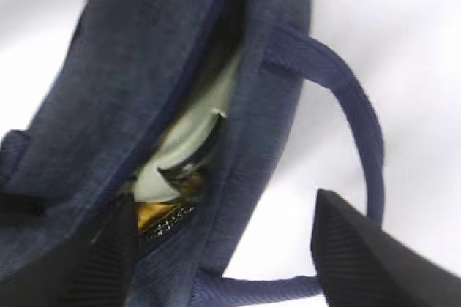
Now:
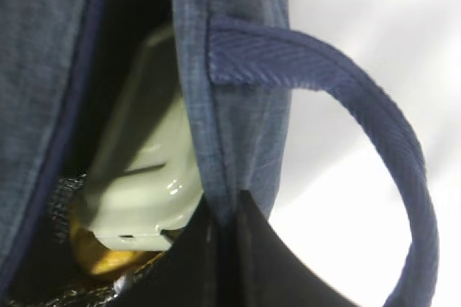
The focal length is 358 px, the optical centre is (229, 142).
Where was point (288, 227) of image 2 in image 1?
[266, 226]
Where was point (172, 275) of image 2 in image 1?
on the gripper
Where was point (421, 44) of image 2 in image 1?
[382, 91]
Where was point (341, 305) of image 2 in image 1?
on the gripper
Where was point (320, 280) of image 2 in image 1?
on the gripper
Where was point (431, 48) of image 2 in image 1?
[388, 95]
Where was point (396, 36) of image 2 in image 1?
[364, 82]
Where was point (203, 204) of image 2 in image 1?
on the gripper
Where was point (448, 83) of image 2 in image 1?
[399, 123]
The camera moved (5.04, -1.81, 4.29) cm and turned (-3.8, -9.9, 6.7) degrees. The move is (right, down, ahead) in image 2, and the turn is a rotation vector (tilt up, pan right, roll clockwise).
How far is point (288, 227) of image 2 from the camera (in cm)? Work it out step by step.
Same point in image 1: (266, 226)
Lens distortion: small
Without the rotation = (266, 226) rotated by (3.8, 9.9, -6.7) degrees = (338, 195)
Disparity in x = 338 - 288 = 50 px
Pixels from centre = 338 - 229 = 109 px
Depth = (focal length * move right - pixels from centre * move ahead) / disparity = (358 * 5.04 - 109 * 4.29) / 50 = (1804.32 - 467.61) / 50 = 1336.71 / 50 = 26.7 cm
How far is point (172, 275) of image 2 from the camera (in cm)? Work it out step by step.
Same point in image 1: it moves with the camera, so can't triangulate
Depth ≈ 7.3 cm
